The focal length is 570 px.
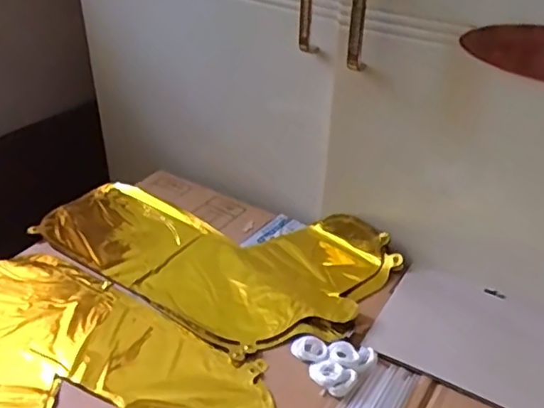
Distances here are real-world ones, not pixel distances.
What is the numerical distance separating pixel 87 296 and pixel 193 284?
0.12 m

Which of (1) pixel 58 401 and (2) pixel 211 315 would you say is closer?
(1) pixel 58 401

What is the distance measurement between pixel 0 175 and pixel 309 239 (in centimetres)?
59.0

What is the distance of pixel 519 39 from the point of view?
0.53m

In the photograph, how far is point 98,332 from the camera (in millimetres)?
577

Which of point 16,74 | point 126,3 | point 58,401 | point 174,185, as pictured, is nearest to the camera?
point 58,401

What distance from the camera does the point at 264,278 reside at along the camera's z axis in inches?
25.49

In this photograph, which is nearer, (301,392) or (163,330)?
(301,392)

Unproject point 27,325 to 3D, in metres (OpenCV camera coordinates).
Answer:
(-0.246, 0.123, 0.577)

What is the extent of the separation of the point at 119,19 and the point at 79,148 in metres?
0.24

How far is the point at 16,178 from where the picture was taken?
1.02 meters

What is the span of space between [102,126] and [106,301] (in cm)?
52.4

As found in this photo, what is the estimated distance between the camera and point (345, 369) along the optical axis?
535 mm

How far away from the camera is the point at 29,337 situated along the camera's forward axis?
56.4cm

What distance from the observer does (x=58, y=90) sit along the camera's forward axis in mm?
1220

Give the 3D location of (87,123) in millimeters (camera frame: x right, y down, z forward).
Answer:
(-340, -149, 1055)

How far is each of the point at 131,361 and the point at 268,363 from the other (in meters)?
0.13

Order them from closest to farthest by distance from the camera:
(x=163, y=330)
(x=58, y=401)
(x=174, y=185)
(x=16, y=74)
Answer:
(x=58, y=401)
(x=163, y=330)
(x=174, y=185)
(x=16, y=74)

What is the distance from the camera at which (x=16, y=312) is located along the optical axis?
0.60 m

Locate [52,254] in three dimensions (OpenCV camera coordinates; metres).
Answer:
(-0.264, 0.061, 0.691)

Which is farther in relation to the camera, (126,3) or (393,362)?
(126,3)

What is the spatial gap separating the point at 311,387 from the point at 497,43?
14.29 inches

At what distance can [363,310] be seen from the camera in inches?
24.45
